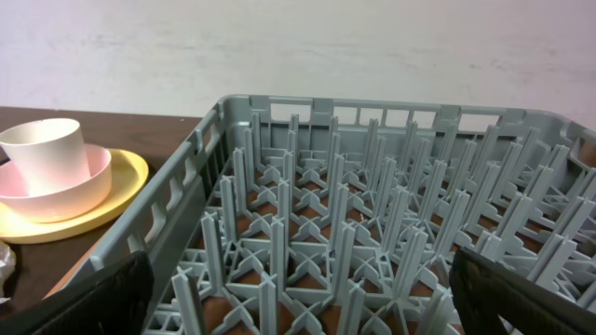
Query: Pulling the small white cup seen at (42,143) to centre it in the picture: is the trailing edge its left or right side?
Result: Left
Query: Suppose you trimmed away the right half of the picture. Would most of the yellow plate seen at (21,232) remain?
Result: Yes
